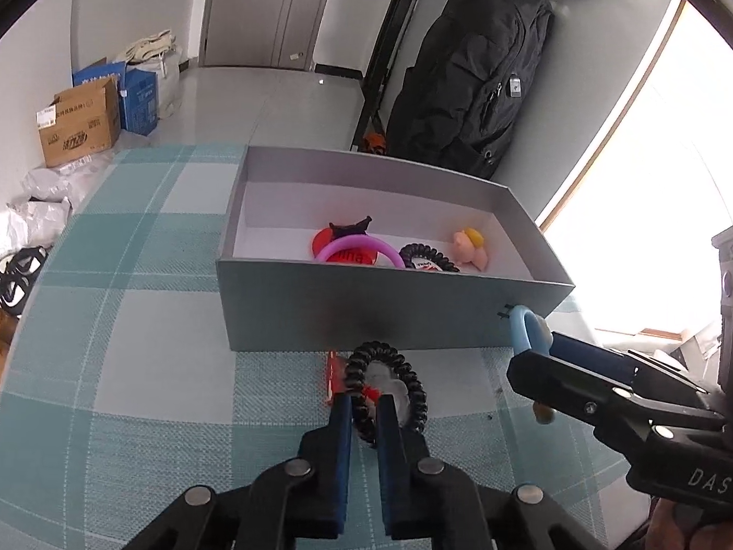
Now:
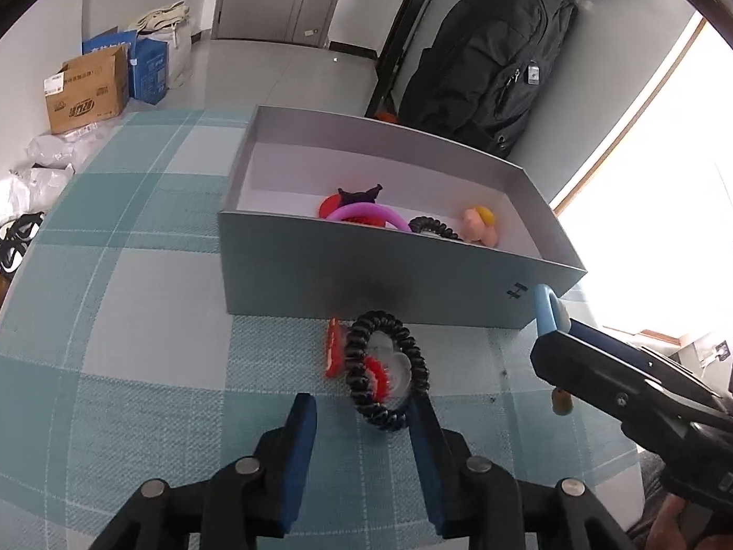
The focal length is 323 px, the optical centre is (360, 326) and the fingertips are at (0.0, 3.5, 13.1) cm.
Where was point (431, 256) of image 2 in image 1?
[422, 288]
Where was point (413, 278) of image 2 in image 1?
[406, 308]
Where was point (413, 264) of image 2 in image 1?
[405, 296]
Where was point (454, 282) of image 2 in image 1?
[445, 309]
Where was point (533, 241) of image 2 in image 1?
[522, 258]
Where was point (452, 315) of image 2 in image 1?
[446, 339]
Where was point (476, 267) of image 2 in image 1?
[465, 293]
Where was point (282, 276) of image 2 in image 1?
[281, 315]
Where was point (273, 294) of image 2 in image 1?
[273, 331]
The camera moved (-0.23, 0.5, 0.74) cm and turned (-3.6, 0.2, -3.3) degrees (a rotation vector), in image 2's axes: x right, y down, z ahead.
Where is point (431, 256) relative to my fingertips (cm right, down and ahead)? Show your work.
Same point in image 1: (422, 288)
Lens distortion: too large to triangulate
Estimated depth ≈ 12.2 cm
Right of the camera = (x - centre x) · depth / focal length = (431 - 360) · 12.2 / 323 = 2.7 cm
Down from the camera = (y - centre y) · depth / focal length = (256 - 326) · 12.2 / 323 = -2.6 cm
Offset = (right, down, depth) - fingertips = (2.7, -2.6, 12.2) - (0.0, 3.5, 13.1) = (2.7, -6.1, -0.9) cm
Is that point where the fingertips would close? no
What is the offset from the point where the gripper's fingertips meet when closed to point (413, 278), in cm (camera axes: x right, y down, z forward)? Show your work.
Same point in image 1: (406, 308)
Lens distortion: too large to triangulate
Estimated depth ≈ 13.4 cm
Right of the camera = (x - centre x) · depth / focal length = (413 - 360) · 13.4 / 323 = 2.2 cm
Down from the camera = (y - centre y) · depth / focal length = (278 - 326) · 13.4 / 323 = -2.0 cm
Offset = (right, down, depth) - fingertips = (2.2, -2.0, 13.4) - (0.0, 3.5, 13.1) = (2.2, -5.5, 0.3) cm
Is that point where the fingertips would close? no
